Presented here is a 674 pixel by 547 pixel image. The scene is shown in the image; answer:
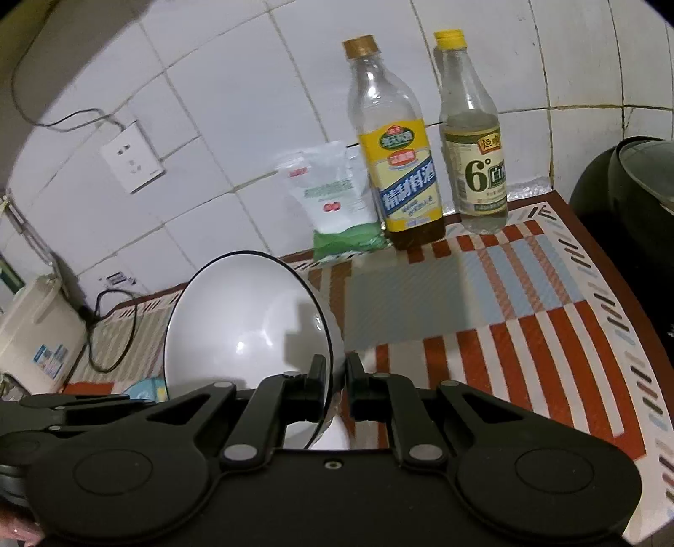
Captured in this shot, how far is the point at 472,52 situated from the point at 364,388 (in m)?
0.383

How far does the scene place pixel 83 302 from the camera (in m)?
0.622

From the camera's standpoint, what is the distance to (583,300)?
247 millimetres

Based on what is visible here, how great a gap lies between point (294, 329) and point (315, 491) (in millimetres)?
132

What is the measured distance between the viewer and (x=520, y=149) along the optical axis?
34.0cm

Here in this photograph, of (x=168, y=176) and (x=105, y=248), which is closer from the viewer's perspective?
(x=168, y=176)

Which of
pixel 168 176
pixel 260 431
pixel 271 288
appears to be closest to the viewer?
pixel 260 431

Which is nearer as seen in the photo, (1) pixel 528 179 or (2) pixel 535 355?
(2) pixel 535 355

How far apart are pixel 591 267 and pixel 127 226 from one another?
69.0 cm

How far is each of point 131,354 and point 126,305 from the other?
0.581 feet

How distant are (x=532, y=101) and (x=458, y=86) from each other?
0.131 meters

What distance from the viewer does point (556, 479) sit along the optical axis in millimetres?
40

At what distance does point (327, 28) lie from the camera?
0.258 meters

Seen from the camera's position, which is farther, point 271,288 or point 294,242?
point 294,242

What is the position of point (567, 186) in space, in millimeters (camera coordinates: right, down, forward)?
(360, -162, 361)

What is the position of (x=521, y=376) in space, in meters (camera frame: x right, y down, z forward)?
(0.164, 0.073, 0.230)

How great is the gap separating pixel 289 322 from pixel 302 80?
0.294m

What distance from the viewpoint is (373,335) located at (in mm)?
323

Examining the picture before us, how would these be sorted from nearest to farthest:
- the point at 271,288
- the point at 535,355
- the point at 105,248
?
1. the point at 271,288
2. the point at 535,355
3. the point at 105,248

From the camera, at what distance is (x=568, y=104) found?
10.81 inches

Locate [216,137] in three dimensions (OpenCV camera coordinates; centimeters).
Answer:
(-15.3, -20.4, 35.9)

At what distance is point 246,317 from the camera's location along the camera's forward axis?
188 mm

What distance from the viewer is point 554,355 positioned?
0.227 m
